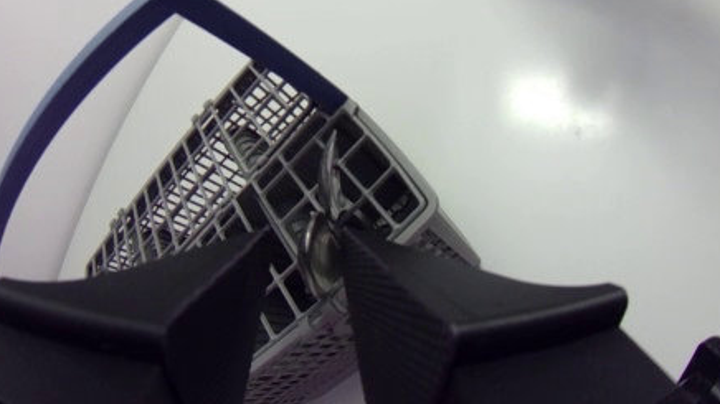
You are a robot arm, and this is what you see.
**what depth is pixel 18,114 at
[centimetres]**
40.4 cm

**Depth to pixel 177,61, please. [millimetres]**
523 mm

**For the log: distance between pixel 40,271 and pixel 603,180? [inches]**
31.3 in

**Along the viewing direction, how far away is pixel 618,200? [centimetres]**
18.9 cm

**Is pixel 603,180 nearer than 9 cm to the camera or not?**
nope

